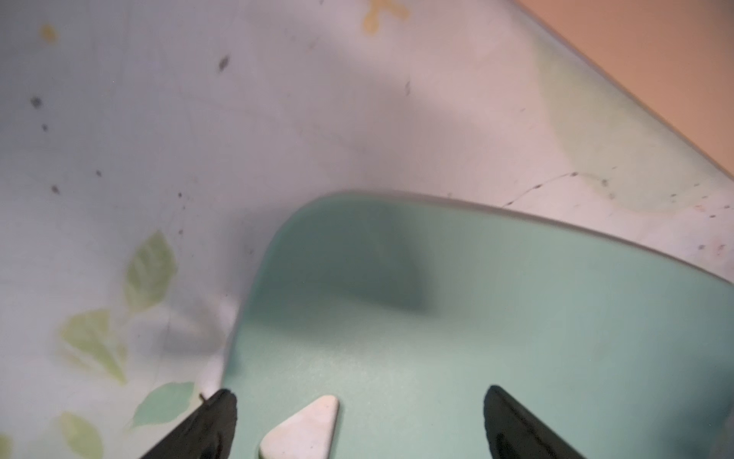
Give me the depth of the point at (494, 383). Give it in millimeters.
143 mm

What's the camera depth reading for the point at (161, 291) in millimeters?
101 mm

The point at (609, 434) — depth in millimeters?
171 mm

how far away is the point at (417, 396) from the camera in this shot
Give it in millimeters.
135 mm

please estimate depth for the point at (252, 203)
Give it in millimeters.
102 mm

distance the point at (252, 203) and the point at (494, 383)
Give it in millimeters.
153 mm

